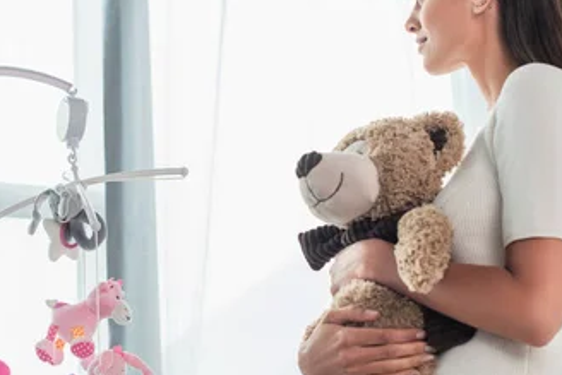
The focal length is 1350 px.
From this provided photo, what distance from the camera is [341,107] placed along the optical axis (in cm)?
236

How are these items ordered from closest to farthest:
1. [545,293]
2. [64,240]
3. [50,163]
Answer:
1. [545,293]
2. [64,240]
3. [50,163]

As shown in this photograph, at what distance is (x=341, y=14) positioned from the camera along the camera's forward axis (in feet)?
7.90

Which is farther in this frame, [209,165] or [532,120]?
[209,165]

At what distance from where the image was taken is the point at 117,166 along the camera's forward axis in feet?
6.99

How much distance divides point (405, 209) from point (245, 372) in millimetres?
914

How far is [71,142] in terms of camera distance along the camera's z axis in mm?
1509

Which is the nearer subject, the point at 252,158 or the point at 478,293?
the point at 478,293

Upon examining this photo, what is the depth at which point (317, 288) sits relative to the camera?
7.34ft

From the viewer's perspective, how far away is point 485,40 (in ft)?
4.53

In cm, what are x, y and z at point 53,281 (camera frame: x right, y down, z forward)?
(-34, 14, 203)

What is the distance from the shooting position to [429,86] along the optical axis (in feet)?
8.10

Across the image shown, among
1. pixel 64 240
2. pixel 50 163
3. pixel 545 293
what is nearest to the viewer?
pixel 545 293

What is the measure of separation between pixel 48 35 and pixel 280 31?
1.35ft

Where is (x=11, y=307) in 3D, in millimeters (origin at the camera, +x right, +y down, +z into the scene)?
(-402, 179, 1994)

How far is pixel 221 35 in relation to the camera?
225 centimetres

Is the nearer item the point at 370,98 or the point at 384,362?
the point at 384,362

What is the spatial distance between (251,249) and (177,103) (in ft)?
0.87

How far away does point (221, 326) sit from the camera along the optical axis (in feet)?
7.03

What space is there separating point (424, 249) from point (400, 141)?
5.7 inches

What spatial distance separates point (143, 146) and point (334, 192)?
3.08 ft

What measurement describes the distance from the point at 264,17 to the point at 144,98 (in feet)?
0.91

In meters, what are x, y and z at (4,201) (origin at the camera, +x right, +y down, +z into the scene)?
(-0.42, 0.02, 2.04)
